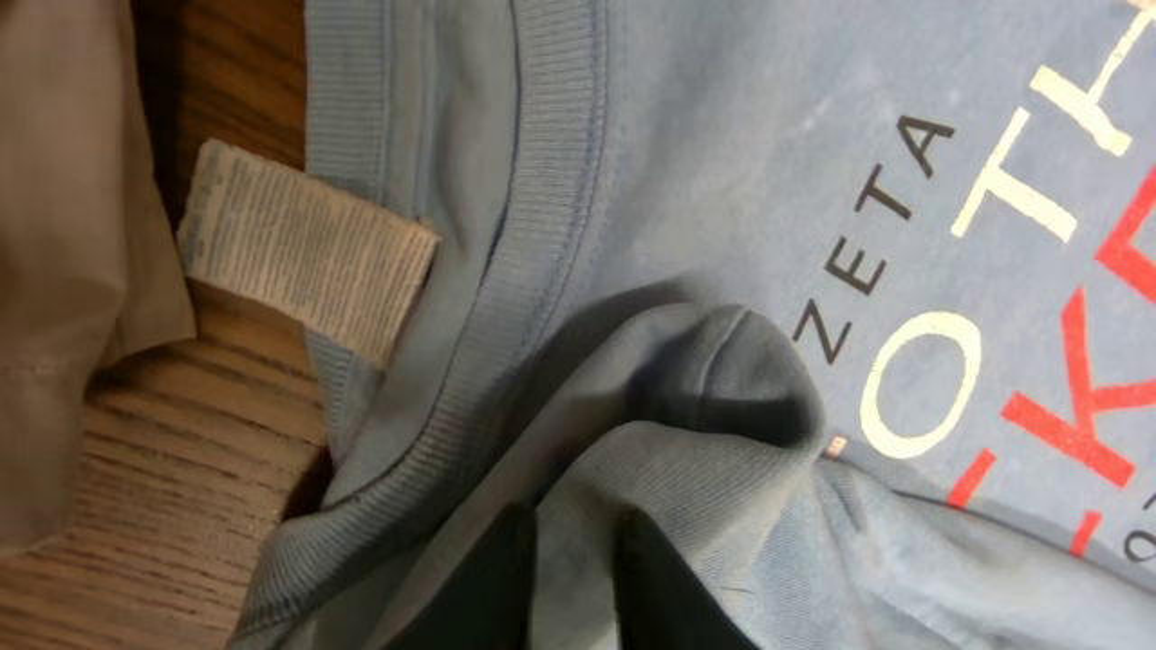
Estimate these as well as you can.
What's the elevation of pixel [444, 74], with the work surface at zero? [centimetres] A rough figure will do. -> 0 cm
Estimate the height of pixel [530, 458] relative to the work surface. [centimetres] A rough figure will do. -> 2 cm
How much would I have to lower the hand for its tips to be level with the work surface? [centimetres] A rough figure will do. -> 4 cm
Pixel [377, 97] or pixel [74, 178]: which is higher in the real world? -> pixel [74, 178]
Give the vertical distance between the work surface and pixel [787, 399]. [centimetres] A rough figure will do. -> 3 cm
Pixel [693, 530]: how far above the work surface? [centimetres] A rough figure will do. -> 4 cm
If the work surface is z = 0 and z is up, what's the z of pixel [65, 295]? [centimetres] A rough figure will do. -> 3 cm
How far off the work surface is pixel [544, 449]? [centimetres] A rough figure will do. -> 2 cm
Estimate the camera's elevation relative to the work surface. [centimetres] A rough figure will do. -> 12 cm
